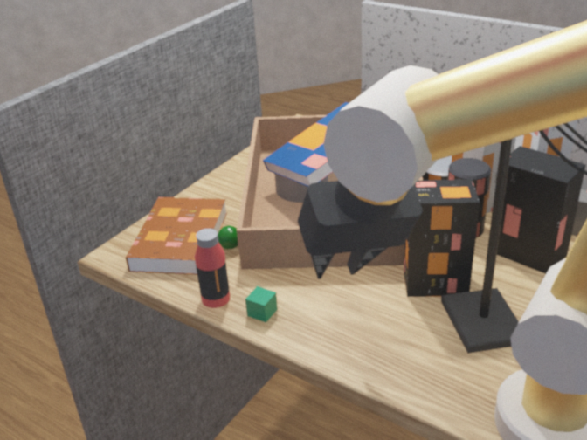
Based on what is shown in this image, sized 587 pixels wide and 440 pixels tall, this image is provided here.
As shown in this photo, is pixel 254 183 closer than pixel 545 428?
No

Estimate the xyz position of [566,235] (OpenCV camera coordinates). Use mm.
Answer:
(412, 23, 1061)

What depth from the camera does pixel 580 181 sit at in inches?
40.21

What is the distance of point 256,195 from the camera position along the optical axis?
1299mm

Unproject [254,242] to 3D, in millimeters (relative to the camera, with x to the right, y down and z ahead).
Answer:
(-60, 34, 1088)

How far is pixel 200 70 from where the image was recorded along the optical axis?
144.4 centimetres

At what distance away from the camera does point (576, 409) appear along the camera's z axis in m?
0.76

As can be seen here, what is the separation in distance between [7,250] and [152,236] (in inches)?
70.37

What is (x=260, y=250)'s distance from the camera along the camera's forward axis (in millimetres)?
1096

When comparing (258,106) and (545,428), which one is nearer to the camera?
(545,428)

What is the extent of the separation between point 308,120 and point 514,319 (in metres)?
0.61

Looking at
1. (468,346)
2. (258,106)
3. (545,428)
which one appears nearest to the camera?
(545,428)

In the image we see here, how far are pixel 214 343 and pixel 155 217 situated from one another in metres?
0.66

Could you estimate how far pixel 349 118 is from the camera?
65.5 centimetres

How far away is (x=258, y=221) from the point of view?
122.5 cm

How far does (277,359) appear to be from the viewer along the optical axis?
0.96m

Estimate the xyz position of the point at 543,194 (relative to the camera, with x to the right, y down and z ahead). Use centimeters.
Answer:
(35.9, -3.7, 100.8)

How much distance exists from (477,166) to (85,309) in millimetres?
783

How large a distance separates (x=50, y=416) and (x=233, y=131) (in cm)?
103.4

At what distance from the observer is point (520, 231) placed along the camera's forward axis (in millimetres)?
1065

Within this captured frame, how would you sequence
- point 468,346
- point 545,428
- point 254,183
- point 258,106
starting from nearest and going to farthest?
1. point 545,428
2. point 468,346
3. point 254,183
4. point 258,106

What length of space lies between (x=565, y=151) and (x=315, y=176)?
422 mm
